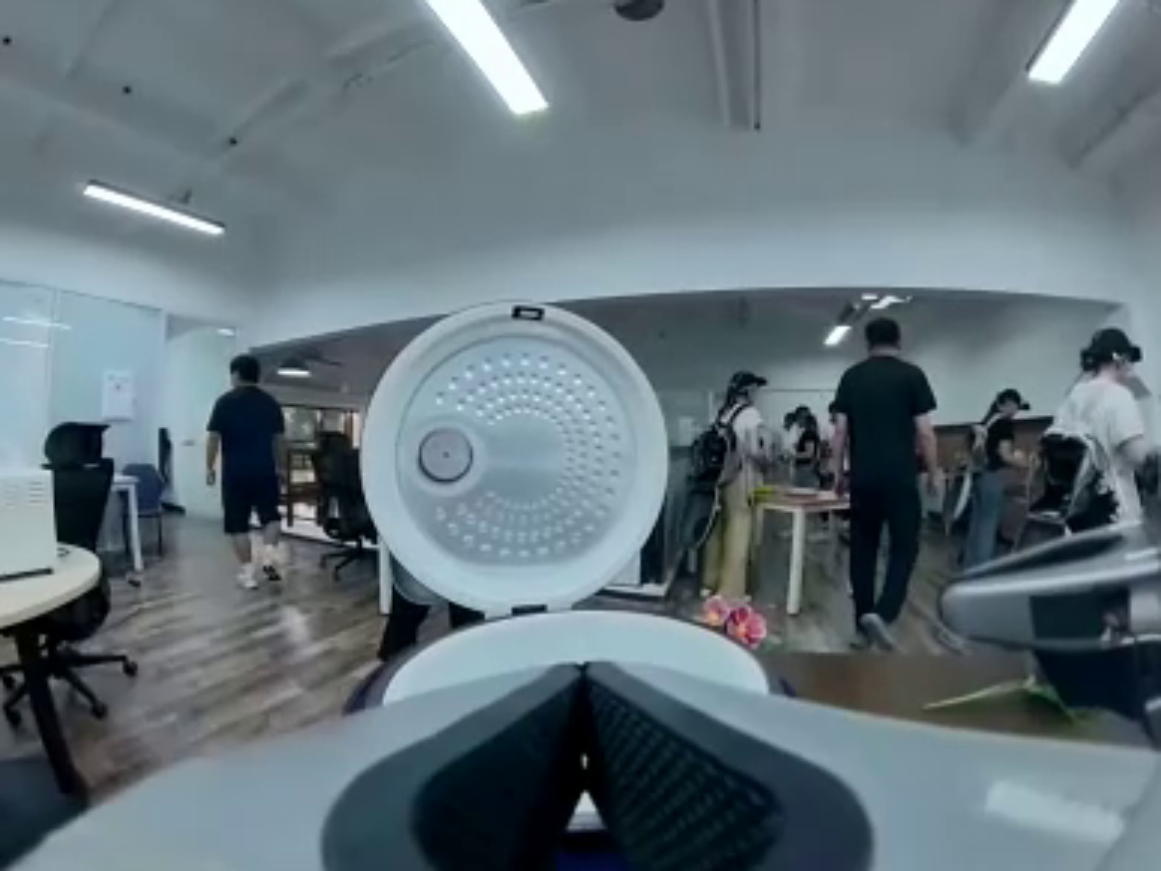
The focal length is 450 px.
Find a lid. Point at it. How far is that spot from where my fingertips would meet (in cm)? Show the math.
Where the fingertips would meet: at (604, 645), depth: about 11.0 cm
Lid: at (513, 456), depth: about 38.3 cm
Forward = object depth - fingertip depth = 38.3 - 11.0 = 27.3 cm
Right of the fingertips: about -5.9 cm
Down from the fingertips: about -3.8 cm
Straight-line distance = sqrt(forward^2 + right^2 + down^2) = sqrt(27.3^2 + (-5.9)^2 + (-3.8)^2) = 28.2 cm
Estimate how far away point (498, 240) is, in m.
3.414
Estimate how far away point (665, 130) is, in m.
2.917
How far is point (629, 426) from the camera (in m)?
0.418
